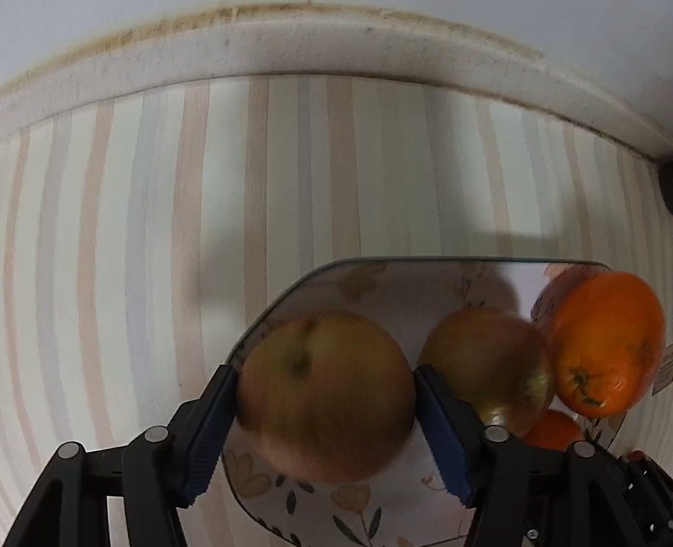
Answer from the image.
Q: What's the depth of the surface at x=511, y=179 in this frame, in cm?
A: around 18.4 cm
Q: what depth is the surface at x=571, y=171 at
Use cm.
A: around 19.3 cm
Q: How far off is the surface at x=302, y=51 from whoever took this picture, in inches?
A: around 6.3 in
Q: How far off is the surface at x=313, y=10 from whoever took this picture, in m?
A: around 0.130 m
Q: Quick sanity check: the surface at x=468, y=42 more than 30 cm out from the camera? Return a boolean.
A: false
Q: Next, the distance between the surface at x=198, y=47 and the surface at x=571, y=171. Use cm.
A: around 27.1 cm
